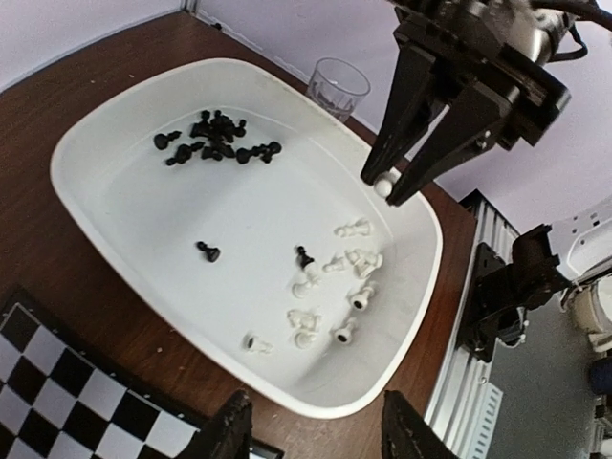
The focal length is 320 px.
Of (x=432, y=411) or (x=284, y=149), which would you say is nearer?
(x=432, y=411)

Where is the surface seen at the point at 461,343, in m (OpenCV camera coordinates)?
(0.194, 0.138, 0.381)

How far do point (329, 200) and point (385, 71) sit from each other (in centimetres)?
27.5

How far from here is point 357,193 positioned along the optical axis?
1.305 feet

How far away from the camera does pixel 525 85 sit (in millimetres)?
115

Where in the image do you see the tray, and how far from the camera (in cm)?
(97, 192), 27.6 cm

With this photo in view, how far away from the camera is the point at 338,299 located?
0.340 m

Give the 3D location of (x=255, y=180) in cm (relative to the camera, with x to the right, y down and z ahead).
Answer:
(-6.9, -6.9, 36.9)

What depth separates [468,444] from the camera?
1.035ft

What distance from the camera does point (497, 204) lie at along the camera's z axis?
557 mm

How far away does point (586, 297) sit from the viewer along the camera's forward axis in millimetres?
504

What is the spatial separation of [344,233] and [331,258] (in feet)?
0.123

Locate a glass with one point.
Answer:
[337,86]

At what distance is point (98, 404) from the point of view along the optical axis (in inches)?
7.63

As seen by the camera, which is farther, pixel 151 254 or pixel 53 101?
pixel 53 101

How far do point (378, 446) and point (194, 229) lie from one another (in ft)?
0.962

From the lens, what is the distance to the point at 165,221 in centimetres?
30.2

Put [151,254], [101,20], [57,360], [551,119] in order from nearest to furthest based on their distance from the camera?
[551,119] → [57,360] → [151,254] → [101,20]

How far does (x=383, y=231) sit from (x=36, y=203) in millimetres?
406
